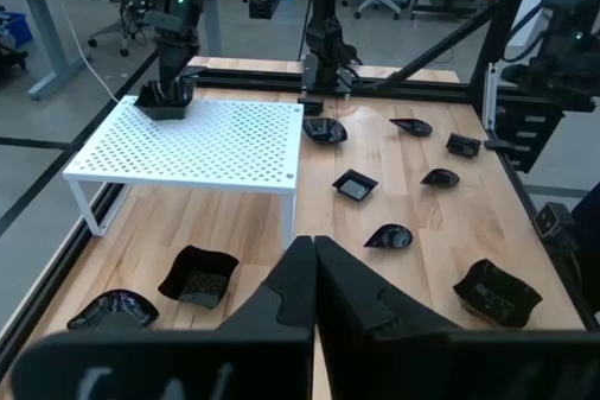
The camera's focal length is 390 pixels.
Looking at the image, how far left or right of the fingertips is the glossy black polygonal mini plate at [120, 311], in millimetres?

left: 214

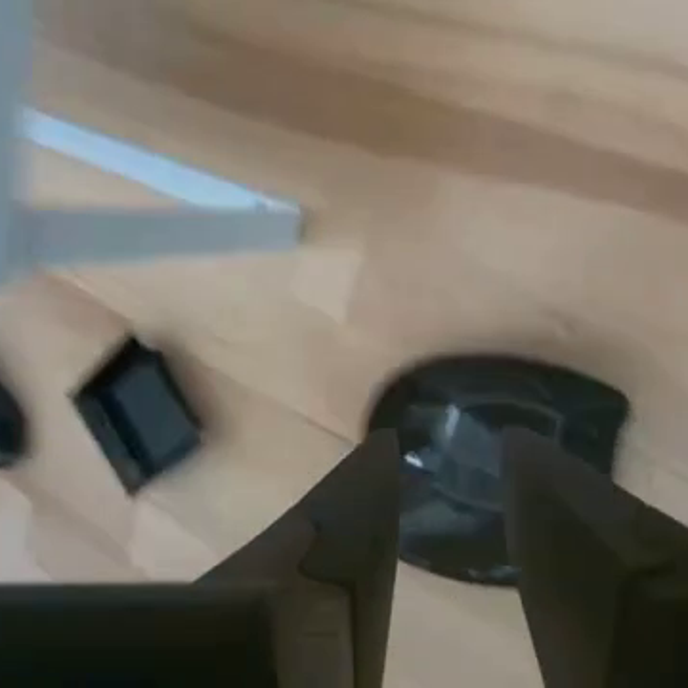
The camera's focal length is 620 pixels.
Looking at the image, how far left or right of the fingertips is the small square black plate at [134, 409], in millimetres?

left: 133

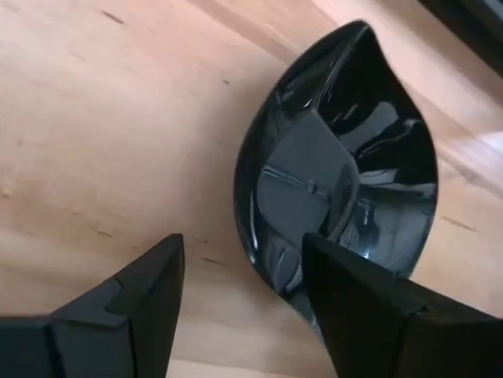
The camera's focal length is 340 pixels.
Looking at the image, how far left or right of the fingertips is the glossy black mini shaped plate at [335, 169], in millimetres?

right: 35

